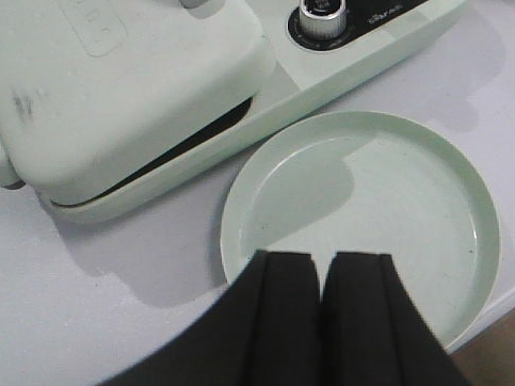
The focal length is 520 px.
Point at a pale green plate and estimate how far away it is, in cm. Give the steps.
Position in the image: (357, 181)
Endpoints: (238, 176), (500, 254)
Span in pixels = √((500 - 238)² + (254 - 176)²) = 273 px
True span ≈ 18.2 cm
Distance from the camera = focal length · true span / span in pixels = 520 · 18.2 / 273 = 34.7 cm
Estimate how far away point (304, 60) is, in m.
0.364
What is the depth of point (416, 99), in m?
0.419
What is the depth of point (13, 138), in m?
0.294
